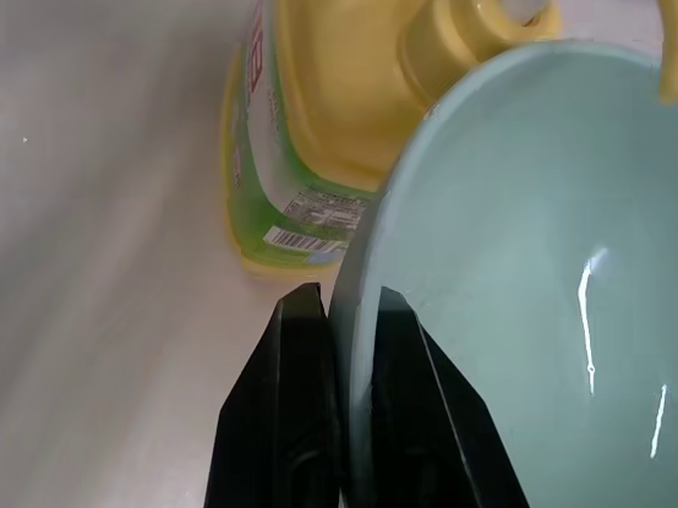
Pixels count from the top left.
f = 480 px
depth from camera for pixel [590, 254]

143 millimetres

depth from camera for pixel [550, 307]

140 millimetres

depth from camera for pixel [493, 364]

133 millimetres

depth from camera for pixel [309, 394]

60 millimetres

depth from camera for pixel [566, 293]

142 millimetres

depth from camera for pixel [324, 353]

66 millimetres

